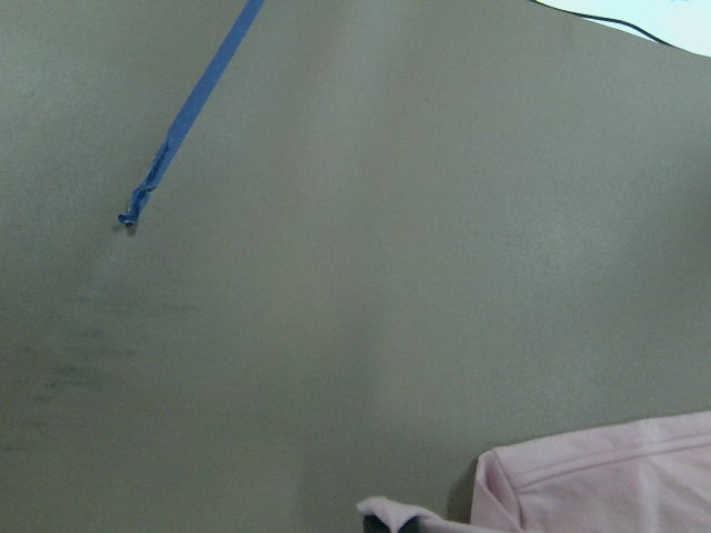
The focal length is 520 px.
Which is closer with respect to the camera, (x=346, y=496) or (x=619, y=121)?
(x=346, y=496)

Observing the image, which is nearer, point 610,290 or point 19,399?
point 19,399

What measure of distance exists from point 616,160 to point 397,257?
152 mm

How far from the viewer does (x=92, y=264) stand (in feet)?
0.787

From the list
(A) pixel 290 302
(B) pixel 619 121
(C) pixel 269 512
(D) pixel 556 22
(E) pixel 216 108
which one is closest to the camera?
(C) pixel 269 512

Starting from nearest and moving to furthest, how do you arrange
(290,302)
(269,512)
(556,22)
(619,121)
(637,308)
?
(269,512)
(290,302)
(637,308)
(619,121)
(556,22)

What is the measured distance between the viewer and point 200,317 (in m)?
0.235

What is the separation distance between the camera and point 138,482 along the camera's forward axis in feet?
0.667

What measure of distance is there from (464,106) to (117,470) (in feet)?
0.858

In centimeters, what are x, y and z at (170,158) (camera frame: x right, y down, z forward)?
(-9.7, -5.8, 27.0)

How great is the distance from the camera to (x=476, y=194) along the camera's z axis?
0.283 metres

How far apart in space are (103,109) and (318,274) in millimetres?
150

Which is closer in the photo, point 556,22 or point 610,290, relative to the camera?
point 610,290

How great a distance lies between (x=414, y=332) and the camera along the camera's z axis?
0.803 feet

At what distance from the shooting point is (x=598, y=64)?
0.340 meters

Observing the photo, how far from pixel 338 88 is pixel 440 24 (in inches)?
3.60

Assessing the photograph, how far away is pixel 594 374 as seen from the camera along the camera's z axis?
246mm

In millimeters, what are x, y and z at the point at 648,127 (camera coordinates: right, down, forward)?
(182, -89, 321)

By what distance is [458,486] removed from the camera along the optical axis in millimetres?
217

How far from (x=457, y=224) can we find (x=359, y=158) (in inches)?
2.55

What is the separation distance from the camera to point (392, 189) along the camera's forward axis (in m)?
0.278

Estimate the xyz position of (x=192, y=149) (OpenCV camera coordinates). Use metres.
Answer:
(-0.086, -0.064, 0.274)

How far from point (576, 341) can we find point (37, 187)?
0.275 metres
